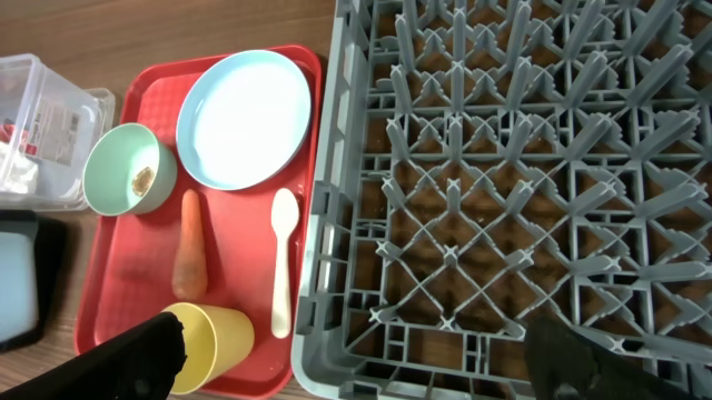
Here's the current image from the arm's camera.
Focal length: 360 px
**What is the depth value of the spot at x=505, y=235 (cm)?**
Roughly 34.1 centimeters.

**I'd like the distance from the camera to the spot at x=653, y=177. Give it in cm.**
That's 31.5 centimeters.

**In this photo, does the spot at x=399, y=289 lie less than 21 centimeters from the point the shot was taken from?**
No

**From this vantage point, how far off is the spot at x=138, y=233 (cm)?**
I'd estimate 46.3 centimeters.

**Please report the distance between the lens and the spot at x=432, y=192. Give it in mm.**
About 367 millimeters.

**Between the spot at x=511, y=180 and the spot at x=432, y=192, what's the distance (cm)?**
Around 7.6 centimeters.

